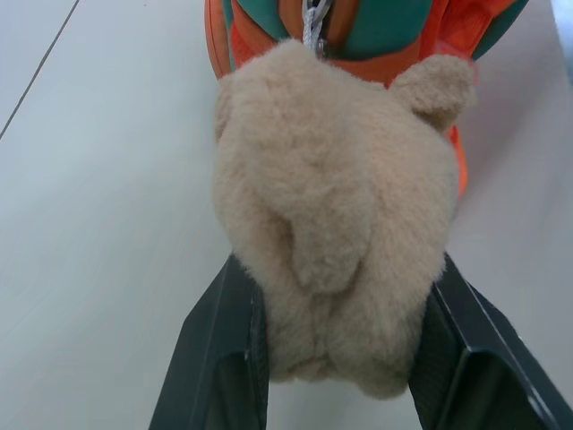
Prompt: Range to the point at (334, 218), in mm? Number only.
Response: 61

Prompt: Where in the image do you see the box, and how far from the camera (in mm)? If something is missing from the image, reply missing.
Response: missing

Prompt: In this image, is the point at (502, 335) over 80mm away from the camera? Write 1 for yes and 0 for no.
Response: 0

